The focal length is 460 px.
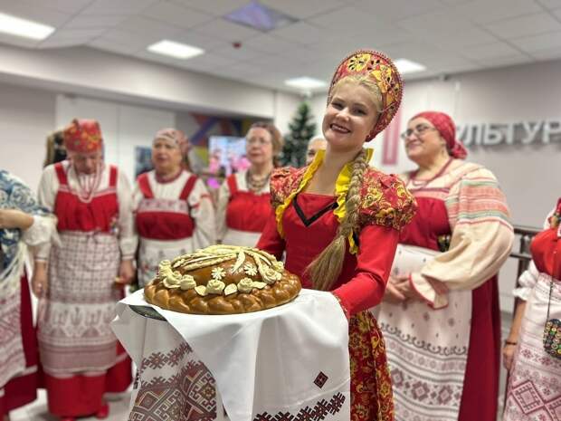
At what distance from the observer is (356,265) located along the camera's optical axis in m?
1.31

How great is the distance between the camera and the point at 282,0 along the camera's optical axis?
471 cm

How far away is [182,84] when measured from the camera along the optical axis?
8242 millimetres

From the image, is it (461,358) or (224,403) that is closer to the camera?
(224,403)

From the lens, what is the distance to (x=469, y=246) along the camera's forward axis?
193cm

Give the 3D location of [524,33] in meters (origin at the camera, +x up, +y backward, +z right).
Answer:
(2.05, -5.34, 2.83)

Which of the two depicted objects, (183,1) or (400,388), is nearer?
(400,388)

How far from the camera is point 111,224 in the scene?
109 inches

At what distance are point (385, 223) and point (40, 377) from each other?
258 cm

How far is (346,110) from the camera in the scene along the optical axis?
1274 millimetres

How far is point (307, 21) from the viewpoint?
5340mm

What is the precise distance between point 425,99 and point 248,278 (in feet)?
25.3

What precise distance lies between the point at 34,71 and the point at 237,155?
13.8ft

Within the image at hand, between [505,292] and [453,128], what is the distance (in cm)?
511

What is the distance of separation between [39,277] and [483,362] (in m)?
2.35

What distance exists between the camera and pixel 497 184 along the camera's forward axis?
2057mm

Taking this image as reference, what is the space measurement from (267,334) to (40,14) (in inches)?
205

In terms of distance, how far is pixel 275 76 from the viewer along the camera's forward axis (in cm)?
837

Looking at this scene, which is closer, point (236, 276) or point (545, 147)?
point (236, 276)

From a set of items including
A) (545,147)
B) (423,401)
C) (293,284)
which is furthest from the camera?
(545,147)

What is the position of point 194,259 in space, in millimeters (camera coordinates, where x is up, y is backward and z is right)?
(-116, -1098, -206)

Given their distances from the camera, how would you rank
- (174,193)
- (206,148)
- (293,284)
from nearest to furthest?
(293,284), (174,193), (206,148)

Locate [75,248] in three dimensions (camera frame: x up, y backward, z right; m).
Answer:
(-0.22, -2.66, -1.18)
